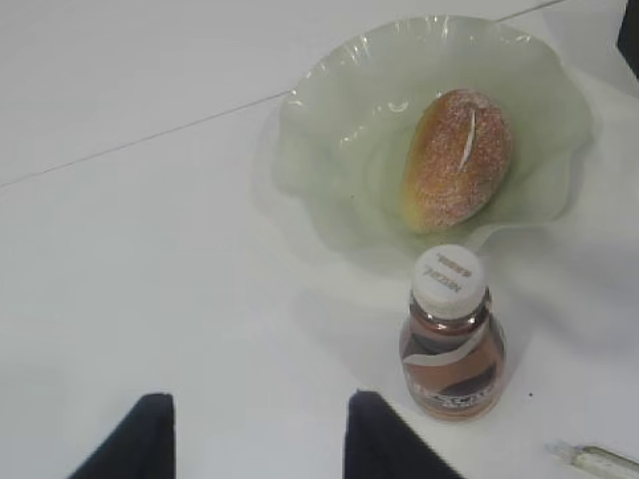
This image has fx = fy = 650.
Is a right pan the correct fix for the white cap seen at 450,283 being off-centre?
yes

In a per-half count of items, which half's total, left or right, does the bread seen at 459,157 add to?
right

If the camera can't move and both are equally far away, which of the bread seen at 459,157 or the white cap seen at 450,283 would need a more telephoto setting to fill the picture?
the white cap

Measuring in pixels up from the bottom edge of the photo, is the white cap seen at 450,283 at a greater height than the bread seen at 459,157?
no

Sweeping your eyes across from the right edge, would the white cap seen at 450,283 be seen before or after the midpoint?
before

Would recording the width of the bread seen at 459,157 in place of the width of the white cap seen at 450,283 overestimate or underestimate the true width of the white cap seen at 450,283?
overestimate

